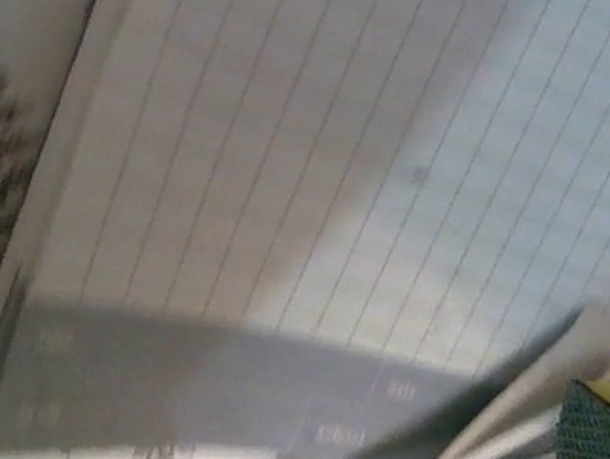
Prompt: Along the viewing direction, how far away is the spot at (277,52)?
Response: I'd say 8.8 cm.

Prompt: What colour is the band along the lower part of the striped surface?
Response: The band is grey.

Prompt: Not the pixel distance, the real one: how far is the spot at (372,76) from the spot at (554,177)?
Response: Around 3.4 cm.

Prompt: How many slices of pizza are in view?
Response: There are no slices of pizza in view.

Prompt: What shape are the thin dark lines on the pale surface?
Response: Long and mostly straight

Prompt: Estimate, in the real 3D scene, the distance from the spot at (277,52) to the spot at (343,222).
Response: The distance is about 2.5 cm.

